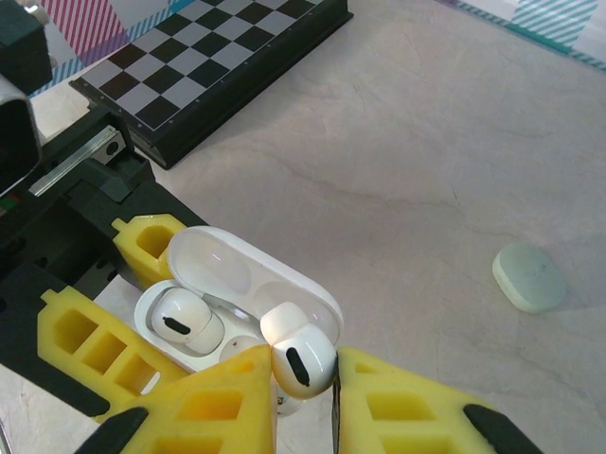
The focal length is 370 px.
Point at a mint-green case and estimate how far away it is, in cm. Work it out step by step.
Pixel: (529, 276)
Opposite edges: (506, 294), (551, 261)
Size in the image = √((551 - 506)² + (294 - 261)²) = 56 px
Physical size ≈ 4.5 cm
Distance = focal length · physical size / size in the image = 370 · 4.5 / 56 = 29.7 cm
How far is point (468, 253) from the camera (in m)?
0.344
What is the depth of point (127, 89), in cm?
44.7
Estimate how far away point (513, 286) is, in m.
0.301
